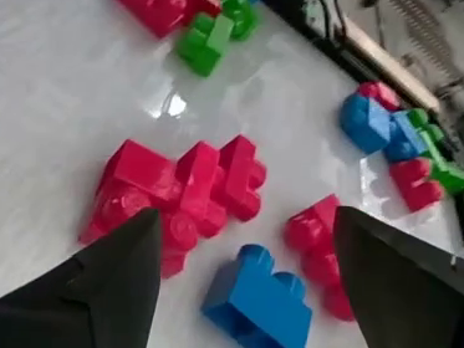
object width the blue block: 2.9 in
the blue block depth from viewpoint: 10.1 in
